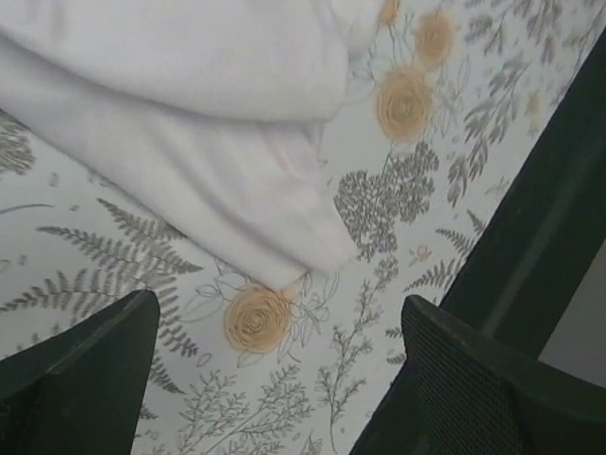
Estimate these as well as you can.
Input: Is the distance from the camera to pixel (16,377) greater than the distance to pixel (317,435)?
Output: nope
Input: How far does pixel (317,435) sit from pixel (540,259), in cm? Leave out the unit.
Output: 21.0
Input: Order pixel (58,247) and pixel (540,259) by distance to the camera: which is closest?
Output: pixel (58,247)
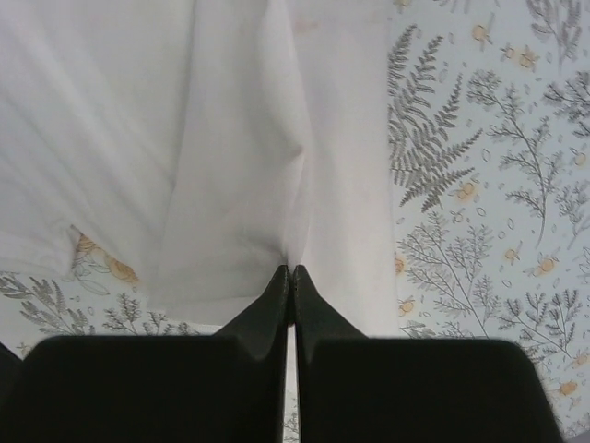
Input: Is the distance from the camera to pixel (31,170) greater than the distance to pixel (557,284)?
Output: nope
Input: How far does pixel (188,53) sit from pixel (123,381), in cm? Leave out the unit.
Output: 21.9
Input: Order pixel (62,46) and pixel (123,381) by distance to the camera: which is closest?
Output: pixel (123,381)
